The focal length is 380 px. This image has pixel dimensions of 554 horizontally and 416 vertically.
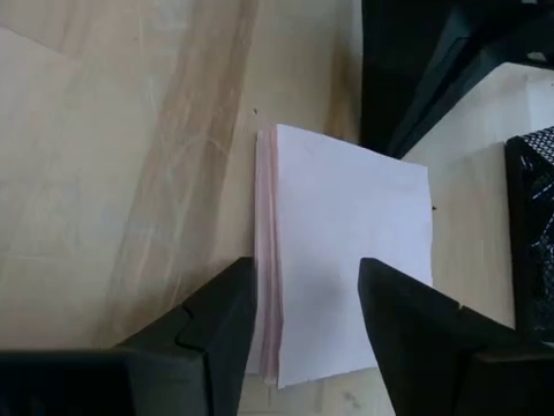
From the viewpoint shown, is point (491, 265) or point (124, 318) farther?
point (491, 265)

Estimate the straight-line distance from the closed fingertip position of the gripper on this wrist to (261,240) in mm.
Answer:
17

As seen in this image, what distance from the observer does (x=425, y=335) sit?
0.228 ft

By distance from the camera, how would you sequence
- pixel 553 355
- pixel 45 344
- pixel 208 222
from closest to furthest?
1. pixel 553 355
2. pixel 45 344
3. pixel 208 222

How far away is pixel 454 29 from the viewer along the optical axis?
0.119 meters

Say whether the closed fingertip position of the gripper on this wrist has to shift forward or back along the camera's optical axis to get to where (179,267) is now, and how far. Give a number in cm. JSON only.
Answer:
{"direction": "back", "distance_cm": 2.0}

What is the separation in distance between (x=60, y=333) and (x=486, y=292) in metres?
0.190

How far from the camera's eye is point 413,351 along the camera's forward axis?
74 mm

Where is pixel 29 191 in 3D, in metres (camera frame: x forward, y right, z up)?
(0.076, -0.051, 0.003)

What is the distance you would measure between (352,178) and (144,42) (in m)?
0.074

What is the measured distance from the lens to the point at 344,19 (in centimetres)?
14.9

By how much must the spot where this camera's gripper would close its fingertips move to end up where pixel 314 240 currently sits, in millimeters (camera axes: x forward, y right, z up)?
(3, 3, 9)

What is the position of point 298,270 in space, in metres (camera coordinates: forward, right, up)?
(0.107, 0.006, -0.018)

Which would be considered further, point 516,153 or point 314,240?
point 516,153

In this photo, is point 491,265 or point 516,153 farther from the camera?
point 516,153

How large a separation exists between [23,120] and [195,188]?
0.039 metres

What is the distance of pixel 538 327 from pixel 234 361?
0.628ft

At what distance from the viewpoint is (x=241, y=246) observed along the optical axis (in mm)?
101

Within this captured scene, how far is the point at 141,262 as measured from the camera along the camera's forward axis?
0.087m

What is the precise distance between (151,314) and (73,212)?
0.029 meters

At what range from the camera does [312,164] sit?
115 mm

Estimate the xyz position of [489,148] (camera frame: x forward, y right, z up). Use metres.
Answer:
(0.216, 0.121, 0.034)

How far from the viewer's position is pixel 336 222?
0.119 m

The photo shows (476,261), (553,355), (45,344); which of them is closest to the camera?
(553,355)

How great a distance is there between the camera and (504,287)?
0.204 m

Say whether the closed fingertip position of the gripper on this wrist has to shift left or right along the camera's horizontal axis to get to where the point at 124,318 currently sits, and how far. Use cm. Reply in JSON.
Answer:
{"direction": "left", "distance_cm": 4.2}
